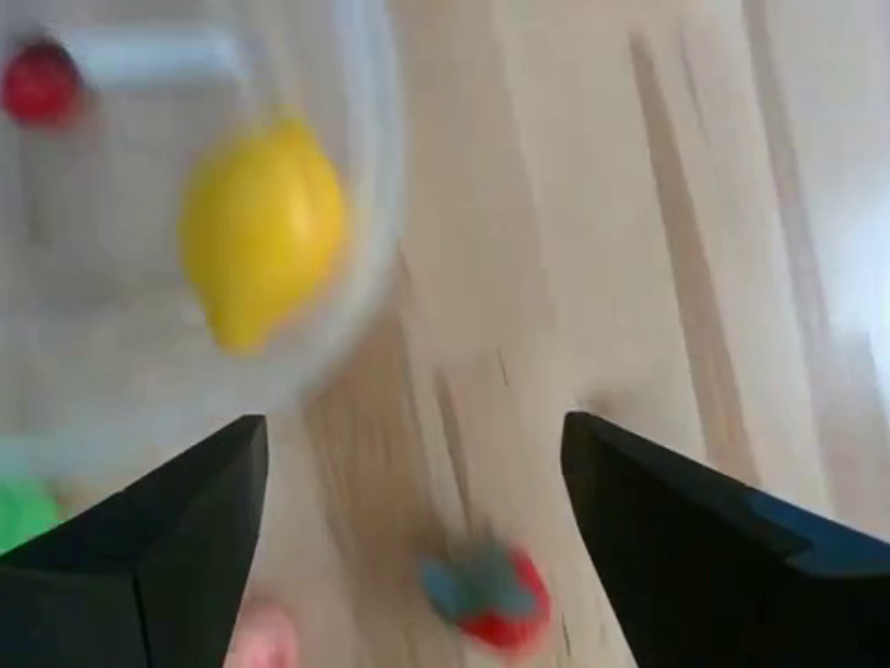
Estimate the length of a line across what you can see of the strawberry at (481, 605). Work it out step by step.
Real size ≈ 3.4 cm
Edge pixels: (446, 617), (545, 586)
Apparent size = √((545 − 446)² + (617 − 586)²) = 104 px
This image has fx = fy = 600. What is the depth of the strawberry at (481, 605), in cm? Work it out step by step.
Distance = focal length × real size / apparent size = 600 × 3.4 / 104 = 19.6 cm
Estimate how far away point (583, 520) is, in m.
0.10
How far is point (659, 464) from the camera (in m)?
0.08
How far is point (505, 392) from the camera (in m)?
0.20
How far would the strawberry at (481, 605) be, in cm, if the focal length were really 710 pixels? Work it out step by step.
Distance = focal length × real size / apparent size = 710 × 3.4 / 104 = 23.2 cm
